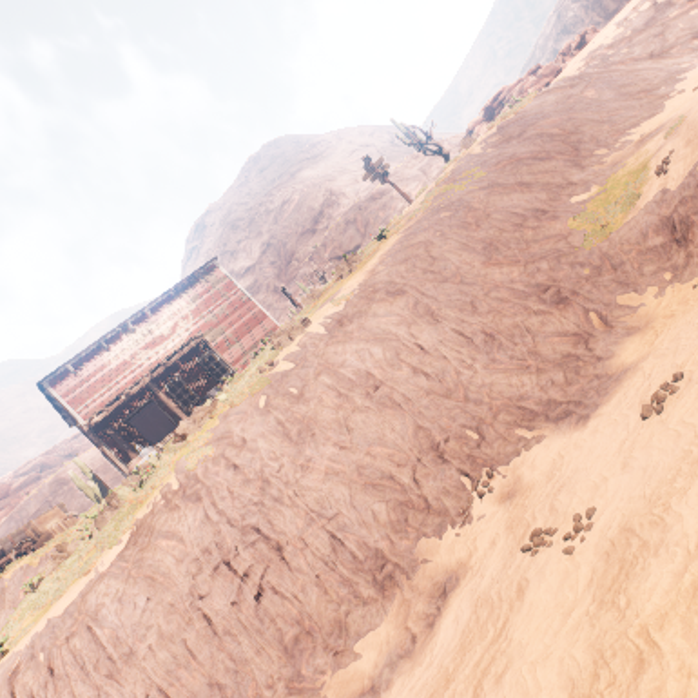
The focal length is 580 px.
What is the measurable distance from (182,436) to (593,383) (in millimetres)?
10227

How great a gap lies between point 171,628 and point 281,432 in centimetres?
405

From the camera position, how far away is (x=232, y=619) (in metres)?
11.4

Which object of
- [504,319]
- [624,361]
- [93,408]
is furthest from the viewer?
[93,408]

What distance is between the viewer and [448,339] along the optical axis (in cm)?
1321

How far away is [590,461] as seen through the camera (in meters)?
8.12

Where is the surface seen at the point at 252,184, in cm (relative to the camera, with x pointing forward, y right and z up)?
(7582, -1232, 2194)

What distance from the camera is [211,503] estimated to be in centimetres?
1267

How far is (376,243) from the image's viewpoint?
782 inches

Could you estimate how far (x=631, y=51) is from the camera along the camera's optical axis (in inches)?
1007

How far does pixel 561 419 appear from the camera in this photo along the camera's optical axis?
10.3 meters

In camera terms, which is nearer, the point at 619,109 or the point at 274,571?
the point at 274,571

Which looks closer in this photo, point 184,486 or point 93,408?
point 184,486

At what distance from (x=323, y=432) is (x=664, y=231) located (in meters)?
8.19

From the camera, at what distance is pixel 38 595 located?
16326mm

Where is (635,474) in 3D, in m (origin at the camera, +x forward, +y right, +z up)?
(6.67, 3.38, -1.44)

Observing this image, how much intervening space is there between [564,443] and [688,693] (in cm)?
593

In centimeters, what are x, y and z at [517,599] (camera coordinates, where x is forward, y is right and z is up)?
(703, 203, -292)

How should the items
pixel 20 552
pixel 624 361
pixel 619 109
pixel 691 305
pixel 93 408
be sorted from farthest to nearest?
pixel 93 408, pixel 20 552, pixel 619 109, pixel 624 361, pixel 691 305

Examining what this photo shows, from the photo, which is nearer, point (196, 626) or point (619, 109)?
point (196, 626)

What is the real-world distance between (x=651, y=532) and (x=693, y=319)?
4676mm

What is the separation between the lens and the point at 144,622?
1164 cm

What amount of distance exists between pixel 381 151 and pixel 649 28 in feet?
142
